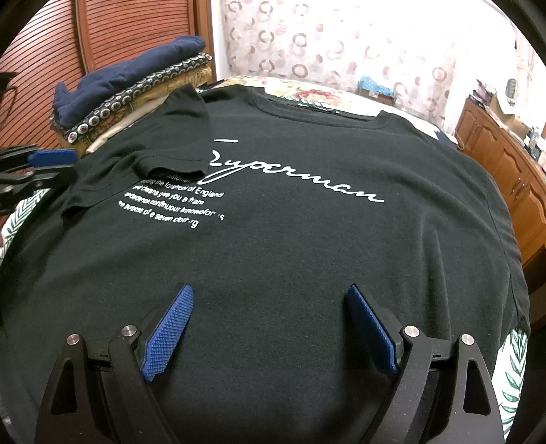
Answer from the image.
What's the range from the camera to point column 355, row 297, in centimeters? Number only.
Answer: 9.9
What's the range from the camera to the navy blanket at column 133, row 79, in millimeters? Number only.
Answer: 224
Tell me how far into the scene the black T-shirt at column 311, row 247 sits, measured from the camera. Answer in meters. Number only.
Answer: 0.130
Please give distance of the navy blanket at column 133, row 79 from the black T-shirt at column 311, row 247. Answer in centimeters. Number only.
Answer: 33.5
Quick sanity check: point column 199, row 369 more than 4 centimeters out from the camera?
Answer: Yes
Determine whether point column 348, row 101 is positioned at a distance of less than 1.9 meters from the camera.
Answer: Yes
